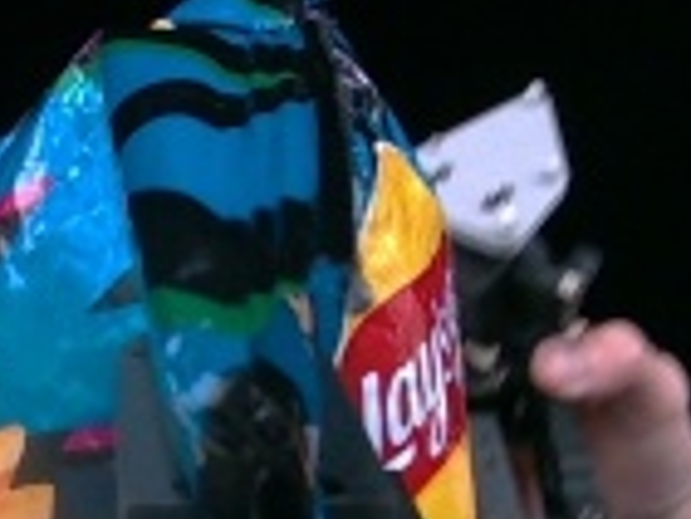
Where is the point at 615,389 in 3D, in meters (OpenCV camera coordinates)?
(0.080, 0.041, 0.350)

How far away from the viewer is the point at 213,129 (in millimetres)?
104

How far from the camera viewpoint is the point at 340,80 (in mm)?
123

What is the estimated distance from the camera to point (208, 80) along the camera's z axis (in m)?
0.110

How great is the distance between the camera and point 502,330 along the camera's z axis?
1.115 ft

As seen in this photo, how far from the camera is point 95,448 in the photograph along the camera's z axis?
105mm

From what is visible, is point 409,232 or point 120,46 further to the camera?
point 409,232

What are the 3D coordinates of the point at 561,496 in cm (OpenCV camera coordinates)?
(5.9, 6.8, 31.7)

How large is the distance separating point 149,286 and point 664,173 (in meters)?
1.242

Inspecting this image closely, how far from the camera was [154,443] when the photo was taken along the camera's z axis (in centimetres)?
8.4

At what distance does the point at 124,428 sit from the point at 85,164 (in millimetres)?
33

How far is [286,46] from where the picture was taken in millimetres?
121

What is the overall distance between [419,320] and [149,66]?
1.77 inches

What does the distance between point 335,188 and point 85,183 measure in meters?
0.026

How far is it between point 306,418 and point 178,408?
1.1 cm

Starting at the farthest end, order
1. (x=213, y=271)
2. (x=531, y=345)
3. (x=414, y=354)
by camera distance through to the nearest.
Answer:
(x=531, y=345), (x=414, y=354), (x=213, y=271)

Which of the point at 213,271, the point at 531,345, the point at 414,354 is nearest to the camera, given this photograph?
the point at 213,271

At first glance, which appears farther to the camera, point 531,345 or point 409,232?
point 531,345

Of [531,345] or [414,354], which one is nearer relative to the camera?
[414,354]

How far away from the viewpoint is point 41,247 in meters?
0.111

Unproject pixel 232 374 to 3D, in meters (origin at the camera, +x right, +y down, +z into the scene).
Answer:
(-0.010, 0.010, 0.090)

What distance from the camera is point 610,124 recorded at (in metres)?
1.253

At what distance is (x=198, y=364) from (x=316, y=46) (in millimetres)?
46
